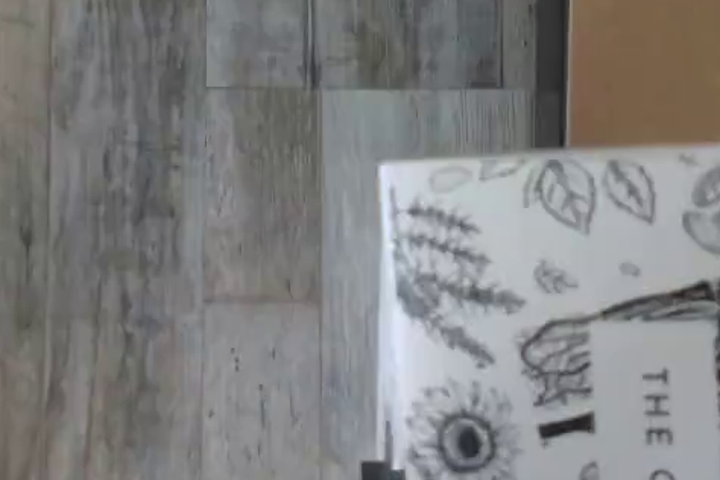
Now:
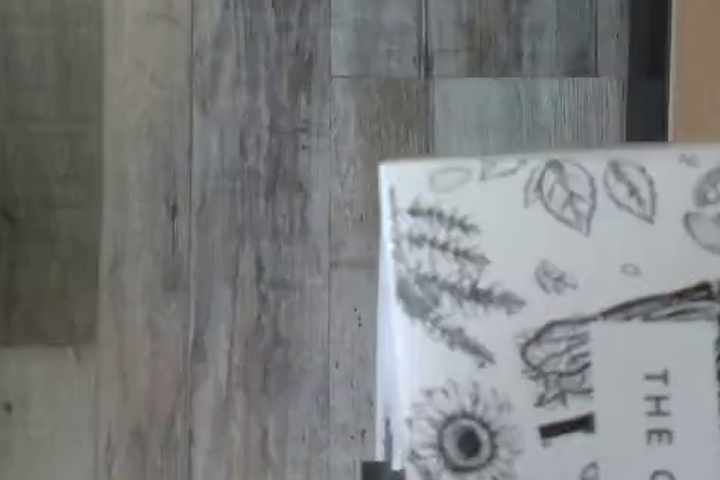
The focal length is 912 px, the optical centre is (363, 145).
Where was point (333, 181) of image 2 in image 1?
[208, 206]
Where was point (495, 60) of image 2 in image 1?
[390, 69]
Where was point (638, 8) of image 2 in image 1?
[548, 12]
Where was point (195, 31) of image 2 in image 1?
[54, 36]
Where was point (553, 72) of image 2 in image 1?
[454, 83]
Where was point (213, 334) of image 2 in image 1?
[72, 379]
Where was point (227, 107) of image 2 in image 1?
[89, 122]
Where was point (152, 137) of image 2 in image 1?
[5, 156]
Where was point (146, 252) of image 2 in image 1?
out of view
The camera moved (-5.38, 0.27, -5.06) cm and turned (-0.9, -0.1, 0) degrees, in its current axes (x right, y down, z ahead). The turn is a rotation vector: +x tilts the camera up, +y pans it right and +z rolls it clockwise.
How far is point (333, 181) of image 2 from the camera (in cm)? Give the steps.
Match in image 1: (208, 206)
Lens distortion: small
With the camera's turn undone = (208, 206) rotated by (0.9, 0.1, 0) degrees = (210, 192)
Parallax in x = 210 − 333 = -123 px
Pixels from centre = 210 − 363 = -153 px
Depth = (focal length × move right − pixels from centre × move ahead) ÷ parallax = (912 × (-5.38) − (-153) × (-5.06)) ÷ (-123) = (-4906.56 − 774.18) ÷ (-123) = -5680.74 ÷ (-123) = 46.2 cm
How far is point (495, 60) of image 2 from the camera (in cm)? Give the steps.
Match in image 1: (390, 69)
Lens distortion: small
With the camera's turn undone = (390, 69) rotated by (0.9, 0.1, 0) degrees = (392, 55)
Parallax in x = 392 − 495 = -103 px
Pixels from centre = 392 − 363 = 29 px
Depth = (focal length × move right − pixels from centre × move ahead) ÷ parallax = (912 × (-5.38) − 29 × (-5.06)) ÷ (-103) = (-4906.56 − (-146.74)) ÷ (-103) = -4759.82 ÷ (-103) = 46.2 cm
